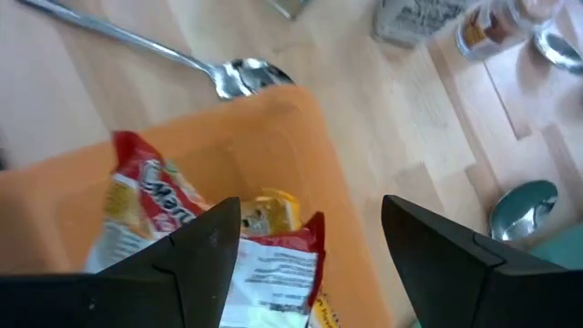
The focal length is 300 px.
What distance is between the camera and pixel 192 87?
0.213m

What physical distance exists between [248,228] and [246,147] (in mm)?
61

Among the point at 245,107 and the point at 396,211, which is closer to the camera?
the point at 396,211

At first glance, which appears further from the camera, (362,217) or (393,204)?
(362,217)

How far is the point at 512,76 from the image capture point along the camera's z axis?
0.252 meters

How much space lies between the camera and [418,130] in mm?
237

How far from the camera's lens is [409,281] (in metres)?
0.095

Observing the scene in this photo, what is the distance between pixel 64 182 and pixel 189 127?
0.083 metres

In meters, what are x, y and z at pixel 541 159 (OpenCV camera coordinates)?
(0.214, -0.002, 0.251)

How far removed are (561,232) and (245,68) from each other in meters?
0.290

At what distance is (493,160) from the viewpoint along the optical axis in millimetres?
245

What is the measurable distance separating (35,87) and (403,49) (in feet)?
0.884

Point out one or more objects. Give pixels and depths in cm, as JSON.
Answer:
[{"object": "long spoon", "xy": [231, 75], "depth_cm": 20.4}, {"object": "orange bin", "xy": [301, 137], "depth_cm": 22.3}]

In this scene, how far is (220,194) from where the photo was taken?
0.211 m

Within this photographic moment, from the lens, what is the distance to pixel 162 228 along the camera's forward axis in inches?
5.09

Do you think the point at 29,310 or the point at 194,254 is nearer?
the point at 29,310

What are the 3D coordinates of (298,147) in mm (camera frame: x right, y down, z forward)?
(6, -11, 222)

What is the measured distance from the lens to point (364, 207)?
227mm
